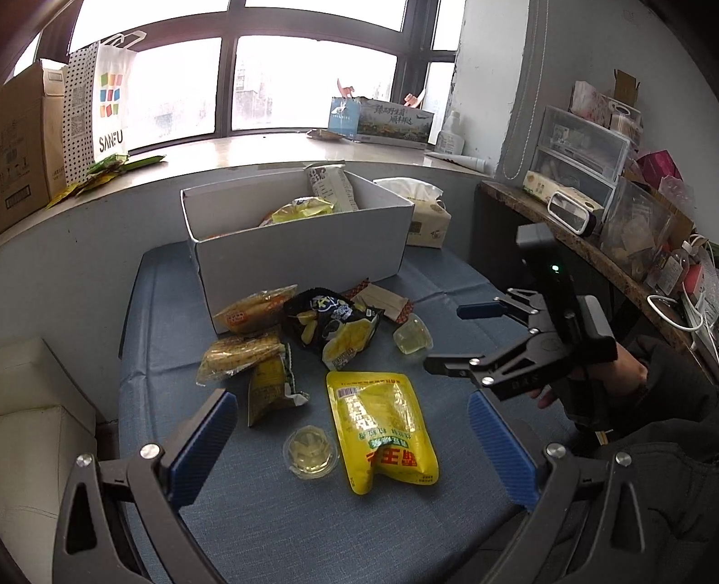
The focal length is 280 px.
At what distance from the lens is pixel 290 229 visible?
0.919 feet

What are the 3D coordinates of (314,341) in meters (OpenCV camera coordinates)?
(-0.045, 0.050, 0.277)

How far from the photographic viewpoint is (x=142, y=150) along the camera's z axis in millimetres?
655

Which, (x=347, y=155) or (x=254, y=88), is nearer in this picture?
(x=347, y=155)

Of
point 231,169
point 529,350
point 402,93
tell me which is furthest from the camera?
point 402,93

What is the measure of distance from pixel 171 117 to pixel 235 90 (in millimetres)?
246

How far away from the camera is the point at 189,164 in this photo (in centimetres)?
44.8

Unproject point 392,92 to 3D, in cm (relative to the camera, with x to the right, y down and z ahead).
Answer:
(14.5, -86.9, 98.4)

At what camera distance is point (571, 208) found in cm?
53.5

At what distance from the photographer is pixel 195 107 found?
69.8 cm

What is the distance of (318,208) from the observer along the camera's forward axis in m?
0.365

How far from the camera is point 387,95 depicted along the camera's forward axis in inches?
39.33

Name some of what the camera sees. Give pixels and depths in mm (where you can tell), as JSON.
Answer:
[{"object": "SANFU bag", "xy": [105, 108]}, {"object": "yellow pouch", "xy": [382, 426], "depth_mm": 212}, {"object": "cluttered shelf", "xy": [610, 185]}, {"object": "cardboard carton", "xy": [22, 140]}, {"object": "white cardboard box", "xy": [315, 254], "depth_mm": 321}, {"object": "blue box", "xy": [382, 122], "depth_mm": 804}]

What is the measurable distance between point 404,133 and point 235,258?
849 millimetres

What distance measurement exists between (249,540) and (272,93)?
116.5cm

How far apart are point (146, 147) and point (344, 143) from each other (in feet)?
2.295

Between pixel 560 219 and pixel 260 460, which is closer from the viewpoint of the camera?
pixel 260 460

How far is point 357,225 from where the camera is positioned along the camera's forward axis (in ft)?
1.101
